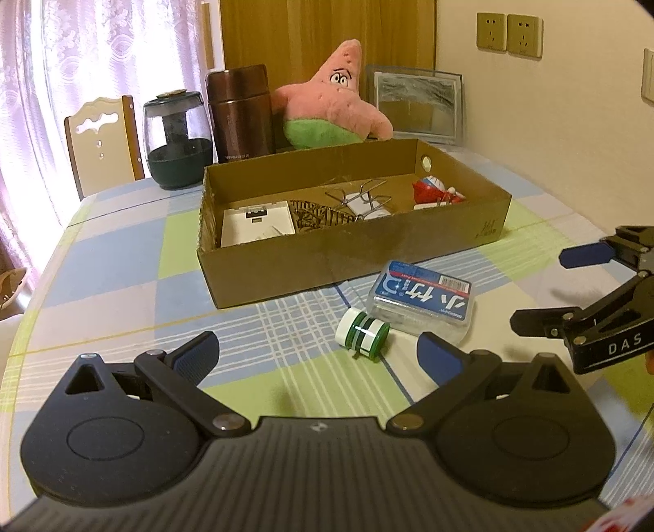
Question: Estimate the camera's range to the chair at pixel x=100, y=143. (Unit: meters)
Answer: I'd estimate 0.895 m.

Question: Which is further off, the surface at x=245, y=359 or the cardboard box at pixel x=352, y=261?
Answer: I think the cardboard box at pixel x=352, y=261.

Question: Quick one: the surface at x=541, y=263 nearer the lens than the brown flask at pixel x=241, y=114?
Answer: yep

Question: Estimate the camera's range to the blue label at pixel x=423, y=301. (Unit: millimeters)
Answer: The camera is 227 mm from the blue label at pixel x=423, y=301.

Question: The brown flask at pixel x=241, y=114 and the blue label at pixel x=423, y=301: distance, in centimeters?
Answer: Approximately 41.6 cm.

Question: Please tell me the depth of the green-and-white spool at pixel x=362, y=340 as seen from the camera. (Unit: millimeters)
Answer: Estimated at 216 mm.

